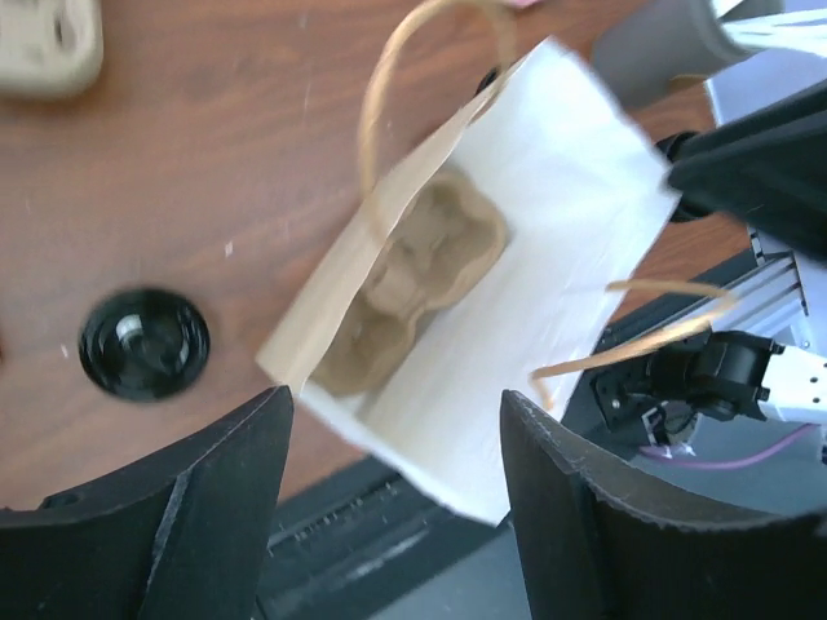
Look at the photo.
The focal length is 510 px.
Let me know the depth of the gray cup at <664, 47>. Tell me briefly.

Looks like 50.9 centimeters.

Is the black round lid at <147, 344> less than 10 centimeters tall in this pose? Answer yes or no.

yes

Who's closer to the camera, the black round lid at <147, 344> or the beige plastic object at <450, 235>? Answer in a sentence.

The black round lid is closer to the camera.

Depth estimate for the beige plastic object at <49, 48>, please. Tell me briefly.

About 36.6 centimeters.

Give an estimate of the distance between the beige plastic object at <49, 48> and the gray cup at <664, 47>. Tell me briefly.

Somewhere around 54.6 centimeters.

